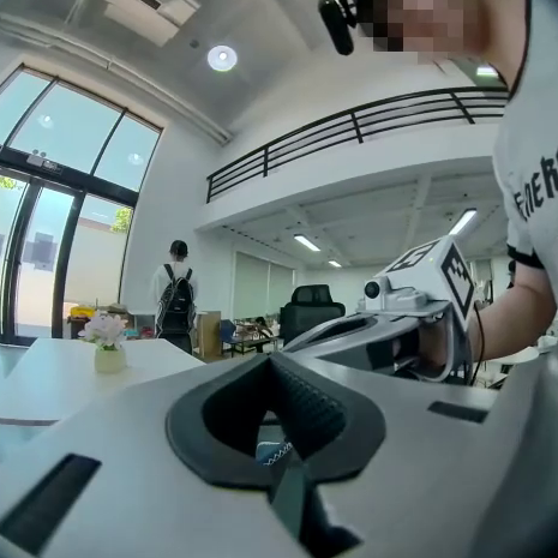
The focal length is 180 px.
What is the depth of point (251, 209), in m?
2.897
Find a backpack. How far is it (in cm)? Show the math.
Position in the image: (175, 311)
Endpoints: (160, 300), (194, 305)
Span in the image = √((194 - 160)² + (305 - 300)²) = 34 px
Actual span ≈ 32.8 cm
Distance = focal length × actual span / span in the image = 180 × 32.8 / 34 = 173.6 cm
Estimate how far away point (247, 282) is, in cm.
488.6
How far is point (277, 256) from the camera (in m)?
5.922
